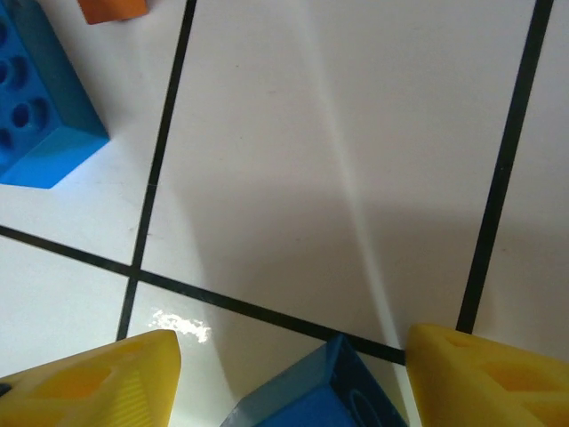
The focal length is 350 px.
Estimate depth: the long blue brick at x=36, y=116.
0.101m
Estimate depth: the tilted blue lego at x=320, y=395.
0.069m
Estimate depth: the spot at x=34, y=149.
0.104m
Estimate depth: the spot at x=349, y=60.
0.099m
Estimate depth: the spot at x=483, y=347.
0.075m
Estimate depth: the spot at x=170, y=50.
0.114m
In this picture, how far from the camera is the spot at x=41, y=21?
0.124m
